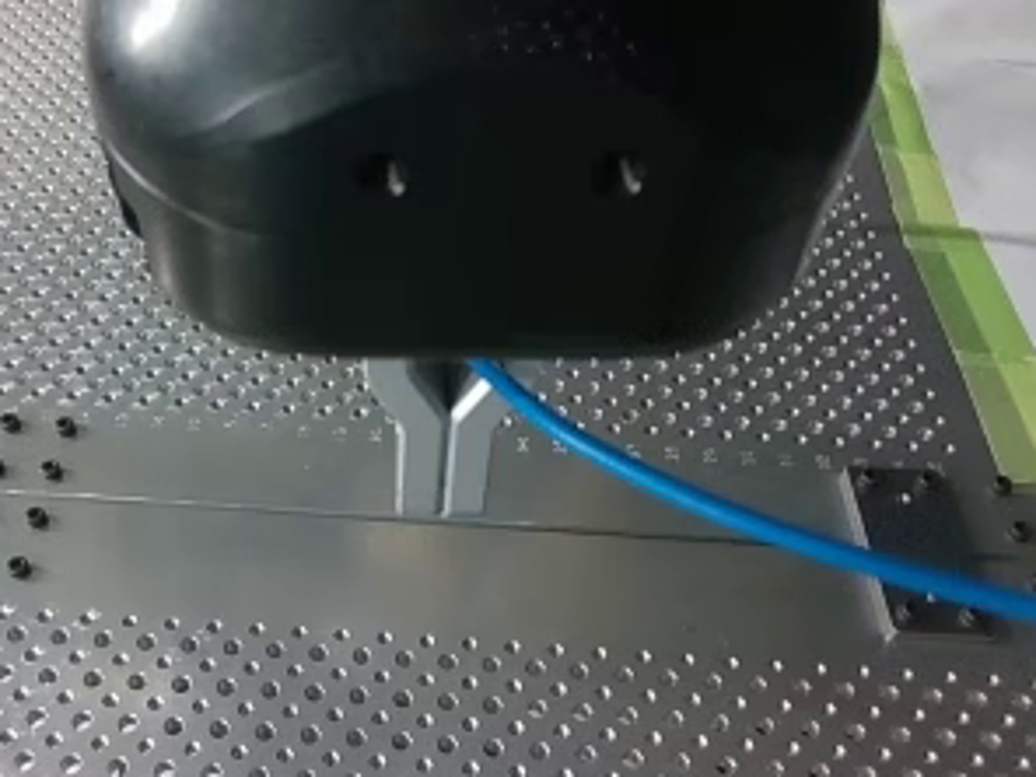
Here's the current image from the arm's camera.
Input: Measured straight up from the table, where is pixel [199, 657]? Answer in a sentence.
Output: Relative to the table, the height of pixel [199, 657] is 0.000 metres.
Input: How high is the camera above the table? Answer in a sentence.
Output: The lens's height over the table is 0.437 metres.
